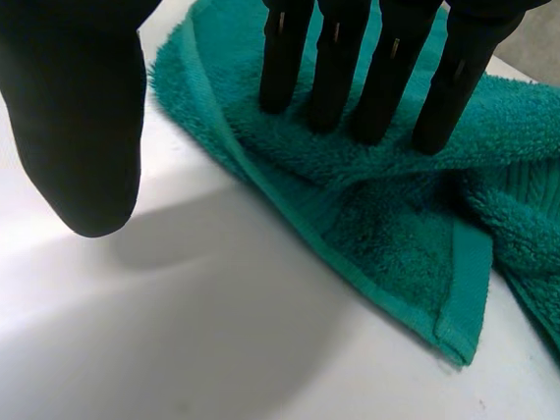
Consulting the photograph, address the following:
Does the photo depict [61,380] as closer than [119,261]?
Yes

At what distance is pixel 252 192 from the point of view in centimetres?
36.7

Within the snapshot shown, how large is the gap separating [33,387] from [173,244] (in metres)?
0.132

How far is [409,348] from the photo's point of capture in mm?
308

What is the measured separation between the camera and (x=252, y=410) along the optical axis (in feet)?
0.848

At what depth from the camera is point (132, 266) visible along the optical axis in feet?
0.982

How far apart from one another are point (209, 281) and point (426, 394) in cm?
18.7

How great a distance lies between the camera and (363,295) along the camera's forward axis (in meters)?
0.327

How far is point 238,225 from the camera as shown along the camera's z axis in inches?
13.46

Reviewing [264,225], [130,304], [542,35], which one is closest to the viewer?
[130,304]

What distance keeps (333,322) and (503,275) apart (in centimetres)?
18.5

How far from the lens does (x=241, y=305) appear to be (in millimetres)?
300

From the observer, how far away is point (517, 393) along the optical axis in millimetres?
306

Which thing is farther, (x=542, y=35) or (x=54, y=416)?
(x=542, y=35)

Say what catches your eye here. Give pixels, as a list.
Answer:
- green towel [400, 227]

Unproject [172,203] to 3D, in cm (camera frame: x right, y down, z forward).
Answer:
(-9.4, -0.5, 34.0)

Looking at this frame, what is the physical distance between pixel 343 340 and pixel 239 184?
168 mm

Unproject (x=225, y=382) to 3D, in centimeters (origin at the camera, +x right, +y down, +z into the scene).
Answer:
(-3.8, 11.9, 26.6)
